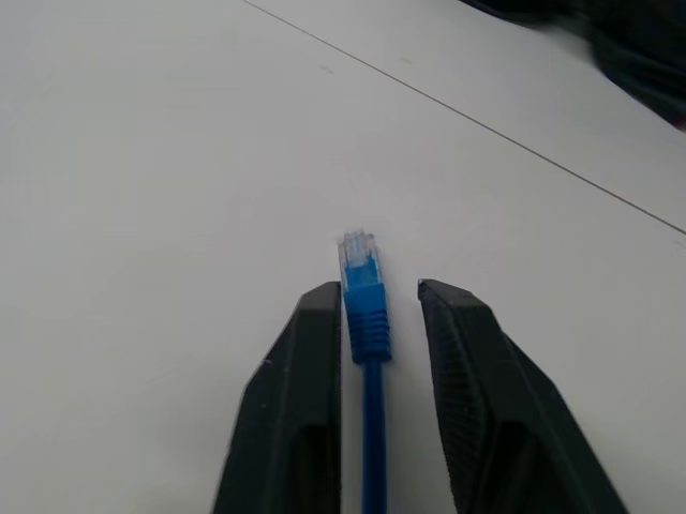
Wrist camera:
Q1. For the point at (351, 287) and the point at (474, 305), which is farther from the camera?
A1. The point at (351, 287).

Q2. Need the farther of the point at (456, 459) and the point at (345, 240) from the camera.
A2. The point at (345, 240).

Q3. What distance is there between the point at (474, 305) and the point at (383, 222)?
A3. 7.1 centimeters.

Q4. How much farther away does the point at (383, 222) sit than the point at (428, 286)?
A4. 4.9 centimeters.

